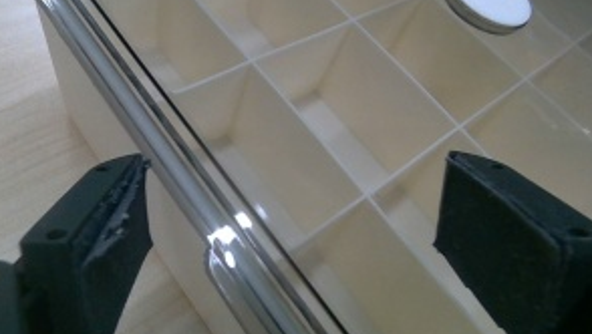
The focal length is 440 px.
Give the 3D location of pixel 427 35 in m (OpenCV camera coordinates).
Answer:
(0.068, -0.069, 0.233)

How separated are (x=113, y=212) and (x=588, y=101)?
10.23 inches

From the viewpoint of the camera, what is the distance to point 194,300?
0.484ft

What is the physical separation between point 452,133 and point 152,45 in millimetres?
136

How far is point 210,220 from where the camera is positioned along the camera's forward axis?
0.090 m

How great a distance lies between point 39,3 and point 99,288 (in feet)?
0.277

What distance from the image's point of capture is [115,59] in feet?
0.339

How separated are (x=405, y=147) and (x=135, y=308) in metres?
0.131

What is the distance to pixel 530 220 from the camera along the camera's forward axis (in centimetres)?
7.6

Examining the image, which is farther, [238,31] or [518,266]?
[238,31]

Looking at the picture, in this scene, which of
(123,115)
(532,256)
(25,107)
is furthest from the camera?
(25,107)

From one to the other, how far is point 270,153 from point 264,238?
8.9 cm

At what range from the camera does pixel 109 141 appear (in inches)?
5.44

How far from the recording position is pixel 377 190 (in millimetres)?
151

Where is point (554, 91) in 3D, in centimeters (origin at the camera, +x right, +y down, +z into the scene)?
(14.3, -4.2, 25.5)

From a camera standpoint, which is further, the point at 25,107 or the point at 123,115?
the point at 25,107

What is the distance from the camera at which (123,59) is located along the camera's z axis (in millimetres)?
104

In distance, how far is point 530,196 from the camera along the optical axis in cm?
8.3

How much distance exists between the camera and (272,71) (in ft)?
0.582

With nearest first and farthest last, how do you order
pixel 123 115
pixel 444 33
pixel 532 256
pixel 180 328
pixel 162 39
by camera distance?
pixel 532 256, pixel 123 115, pixel 180 328, pixel 162 39, pixel 444 33

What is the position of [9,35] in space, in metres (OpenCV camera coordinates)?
(-0.132, -0.061, 0.186)

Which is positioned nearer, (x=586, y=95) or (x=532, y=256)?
(x=532, y=256)

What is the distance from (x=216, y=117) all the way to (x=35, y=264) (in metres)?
0.118
